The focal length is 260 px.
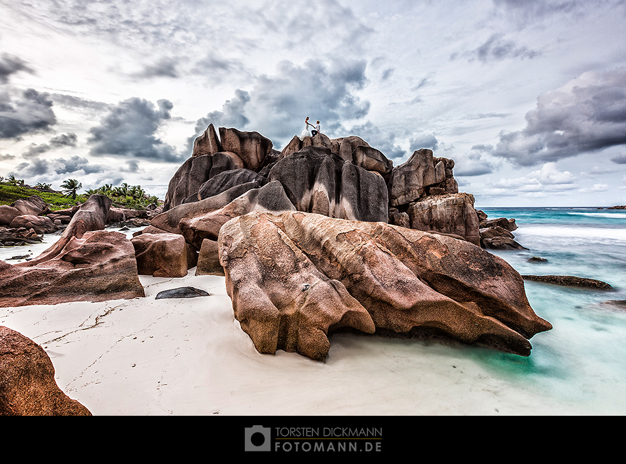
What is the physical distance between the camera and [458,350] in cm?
396

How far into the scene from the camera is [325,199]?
12750 mm

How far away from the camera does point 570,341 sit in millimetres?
4914

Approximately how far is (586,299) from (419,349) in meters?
7.18

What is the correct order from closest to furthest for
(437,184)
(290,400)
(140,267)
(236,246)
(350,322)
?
(290,400) → (350,322) → (236,246) → (140,267) → (437,184)

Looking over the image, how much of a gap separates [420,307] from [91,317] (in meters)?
5.47

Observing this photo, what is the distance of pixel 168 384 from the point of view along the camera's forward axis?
2.84m

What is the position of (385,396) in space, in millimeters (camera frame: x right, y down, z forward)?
(818, 1863, 2889)

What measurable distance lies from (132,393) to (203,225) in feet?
21.0

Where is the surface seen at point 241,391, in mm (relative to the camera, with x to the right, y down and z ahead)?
(-792, 1758, 2822)

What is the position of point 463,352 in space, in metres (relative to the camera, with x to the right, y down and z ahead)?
(2.32, 1.85, 3.94)

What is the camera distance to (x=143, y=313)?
461cm

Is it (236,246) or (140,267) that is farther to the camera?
(140,267)

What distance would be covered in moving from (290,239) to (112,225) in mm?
25858

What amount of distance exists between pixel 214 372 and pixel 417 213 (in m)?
18.5

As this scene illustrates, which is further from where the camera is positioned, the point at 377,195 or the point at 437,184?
the point at 437,184

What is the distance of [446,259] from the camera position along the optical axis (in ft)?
15.1

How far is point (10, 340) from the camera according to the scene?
1.75 meters

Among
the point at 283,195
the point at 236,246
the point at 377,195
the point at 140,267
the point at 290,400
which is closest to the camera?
the point at 290,400

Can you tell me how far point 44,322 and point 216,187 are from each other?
953cm

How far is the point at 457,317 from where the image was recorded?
13.2 ft

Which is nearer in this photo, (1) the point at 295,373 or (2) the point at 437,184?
(1) the point at 295,373

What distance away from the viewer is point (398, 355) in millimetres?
3789
